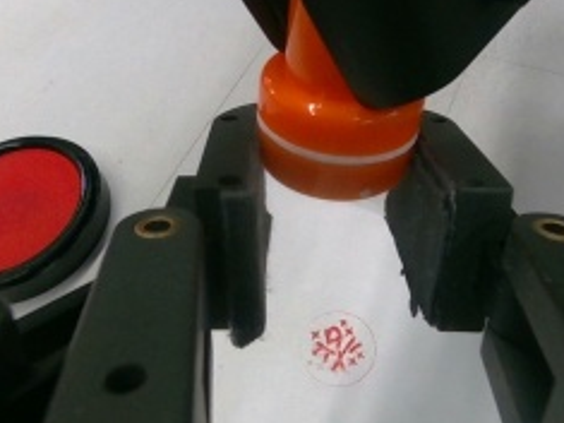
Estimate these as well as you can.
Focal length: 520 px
(1) Who's farther from the camera here, the surface at (332, 253) or the surface at (291, 37)?
Solution: The surface at (332, 253).
(2) how far is the surface at (140, 157) from the surface at (291, 37) in real life
No need to be exact.
Solution: About 15 centimetres.
(3) Depth reading at the surface at (140, 157)? No need to be exact.
Solution: About 22 centimetres.
(4) How far back from the lens is the surface at (234, 150)? No need to be exact.
Solution: About 9 centimetres.
(5) Camera distance of the surface at (483, 87)? No need to be exact.
Solution: About 22 centimetres.
(6) I'm wondering how far the surface at (332, 253) is from the surface at (234, 150). No need to be exact.
Solution: About 10 centimetres.
(7) Range to the surface at (248, 222)? No need to be exact.
Solution: About 8 centimetres.
(8) camera to the surface at (22, 133) distance pls
No need to be exact.
Solution: About 23 centimetres.
